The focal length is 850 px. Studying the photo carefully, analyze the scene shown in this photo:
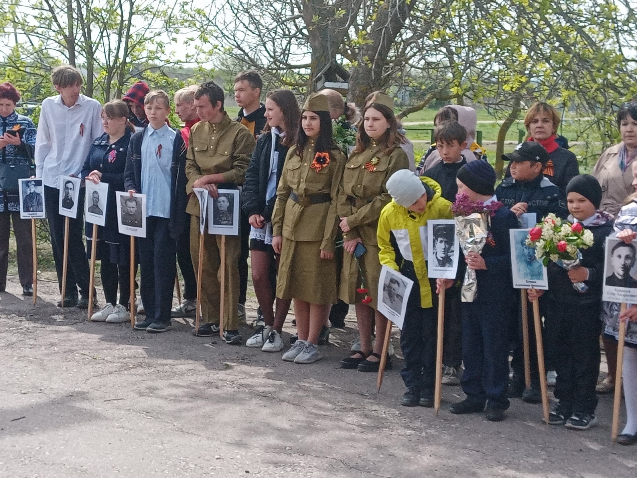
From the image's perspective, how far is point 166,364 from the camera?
22.1 feet

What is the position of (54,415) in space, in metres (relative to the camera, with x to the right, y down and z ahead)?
(-1.68, 1.12, 5.41)

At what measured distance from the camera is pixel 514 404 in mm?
5879

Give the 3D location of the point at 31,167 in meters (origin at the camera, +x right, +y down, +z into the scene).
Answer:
(-3.14, -0.78, 9.30)

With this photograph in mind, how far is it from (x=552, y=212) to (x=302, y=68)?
520 cm

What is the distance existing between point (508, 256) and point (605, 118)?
248cm

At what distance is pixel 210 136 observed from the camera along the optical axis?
24.4 feet

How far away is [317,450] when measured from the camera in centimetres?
487

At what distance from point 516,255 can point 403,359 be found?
6.40 ft

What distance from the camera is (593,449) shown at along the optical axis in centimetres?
497

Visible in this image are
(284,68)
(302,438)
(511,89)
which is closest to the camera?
(302,438)

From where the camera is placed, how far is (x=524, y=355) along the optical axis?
237 inches

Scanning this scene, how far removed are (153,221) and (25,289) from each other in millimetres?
2433

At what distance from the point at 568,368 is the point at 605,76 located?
9.48 feet

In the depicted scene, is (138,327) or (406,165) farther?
(138,327)

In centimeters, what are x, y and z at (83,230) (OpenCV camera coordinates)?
(-263, -9, 951)

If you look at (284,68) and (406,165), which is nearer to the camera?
(406,165)

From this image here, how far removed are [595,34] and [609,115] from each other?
81cm

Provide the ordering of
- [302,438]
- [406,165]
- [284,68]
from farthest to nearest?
[284,68] → [406,165] → [302,438]

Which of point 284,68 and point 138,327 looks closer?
point 138,327

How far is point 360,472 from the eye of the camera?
455cm

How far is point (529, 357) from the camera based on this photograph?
19.9ft

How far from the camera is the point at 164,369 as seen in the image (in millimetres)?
6586
